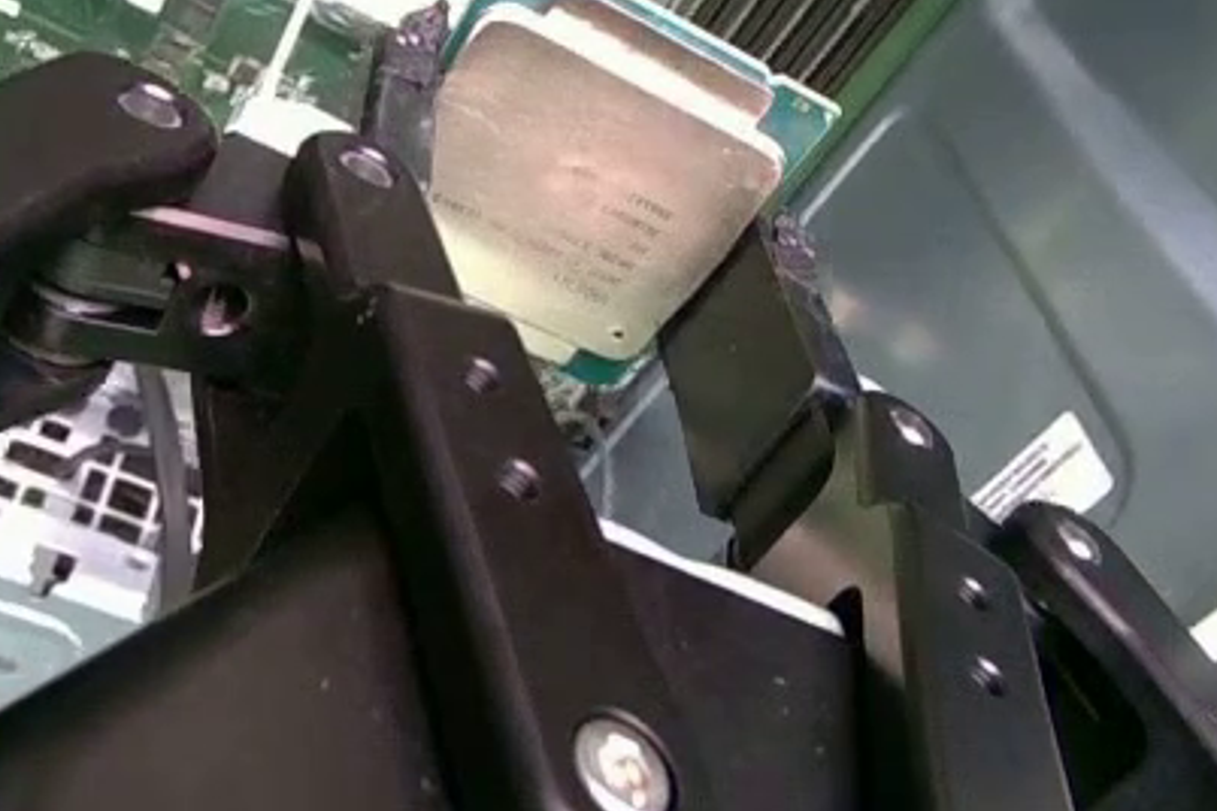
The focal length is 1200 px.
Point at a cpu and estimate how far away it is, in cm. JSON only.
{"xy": [610, 134], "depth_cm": 14.3}
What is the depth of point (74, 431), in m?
0.327
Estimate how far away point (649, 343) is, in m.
0.164
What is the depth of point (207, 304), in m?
0.107
